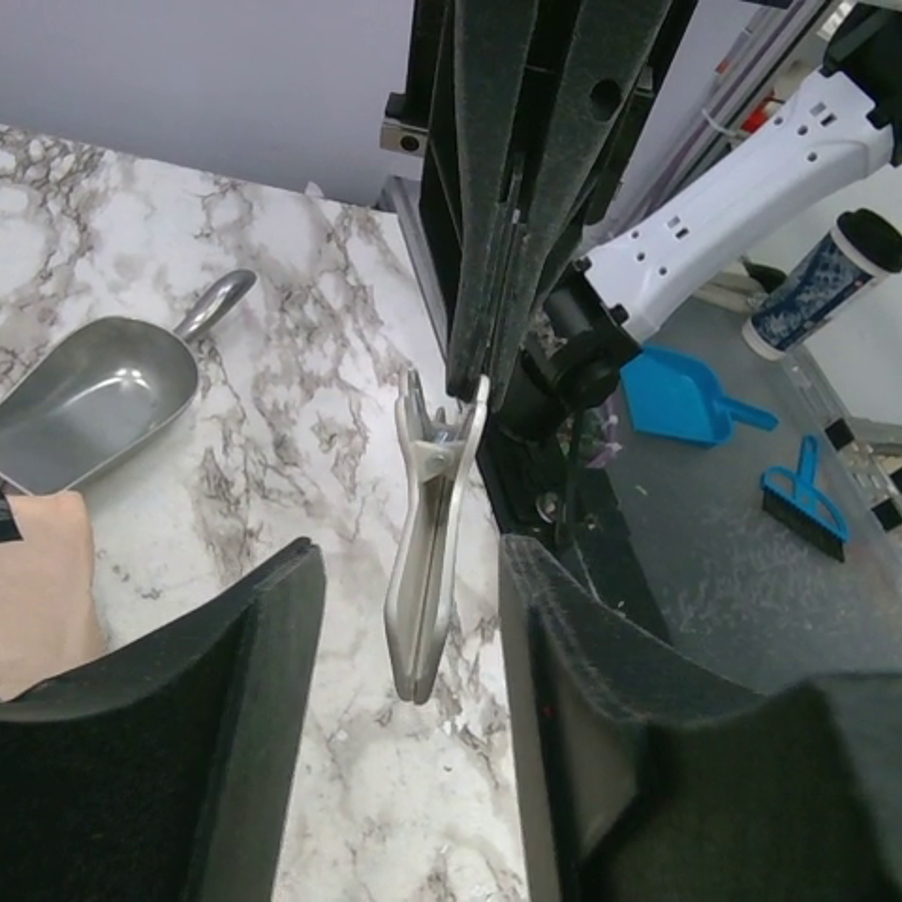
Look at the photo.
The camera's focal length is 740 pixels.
Sideways bump of the grey metal handle with the gripper: trailing edge is right or left, camera view?
Right
Of the left or right border of the picture, which does the grey metal handle sit nearer to?
Left
